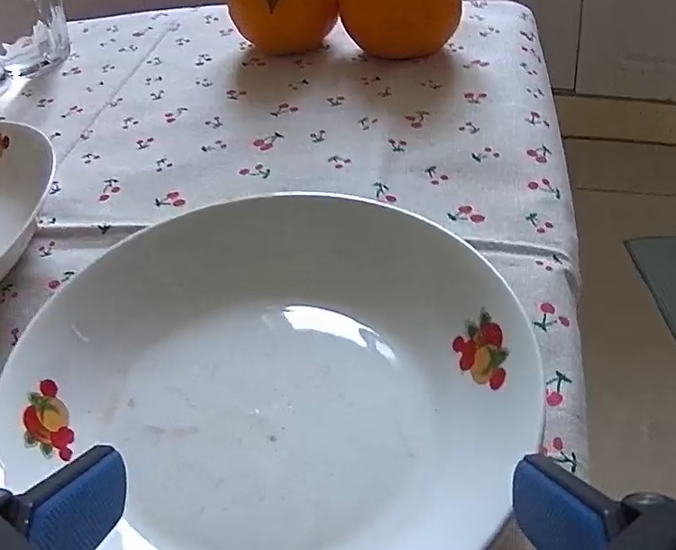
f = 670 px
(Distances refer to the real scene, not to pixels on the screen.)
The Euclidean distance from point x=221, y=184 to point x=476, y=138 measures 0.14m.
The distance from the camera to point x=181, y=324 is 0.26m.
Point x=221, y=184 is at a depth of 0.35m.
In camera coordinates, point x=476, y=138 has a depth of 0.35m.
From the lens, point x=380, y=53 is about 0.42m away.
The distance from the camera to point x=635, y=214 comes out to 1.10m.
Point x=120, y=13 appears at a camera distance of 1.23m.
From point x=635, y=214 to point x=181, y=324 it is 1.03m.
